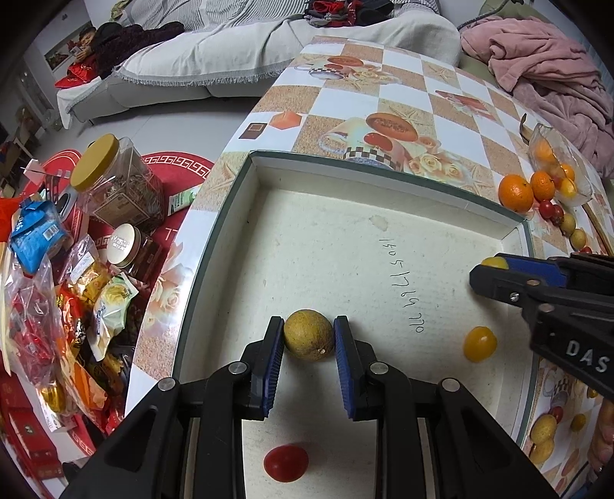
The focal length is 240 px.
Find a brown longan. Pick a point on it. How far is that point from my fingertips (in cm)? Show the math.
Where the fingertips would meet: pixel (308, 323), depth ≈ 13.1 cm
Brown longan: pixel (308, 340), depth ≈ 10.5 cm
Forward = object depth − fingertip depth = 10.5 − 13.1 = -2.6 cm
Right of the fingertips ≈ 0.0 cm
Down from the fingertips ≈ 0.1 cm
Straight-line distance = √(forward² + right² + down²) = √((-2.6)² + 0.0² + 0.1²) = 2.6 cm
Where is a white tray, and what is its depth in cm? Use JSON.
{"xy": [345, 169], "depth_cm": 13.9}
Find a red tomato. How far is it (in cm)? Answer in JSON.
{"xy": [286, 463], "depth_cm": 8.7}
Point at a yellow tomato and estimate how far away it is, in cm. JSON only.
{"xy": [480, 344], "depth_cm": 11.2}
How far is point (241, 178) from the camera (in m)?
0.139
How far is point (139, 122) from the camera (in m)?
1.092
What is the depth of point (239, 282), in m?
0.141
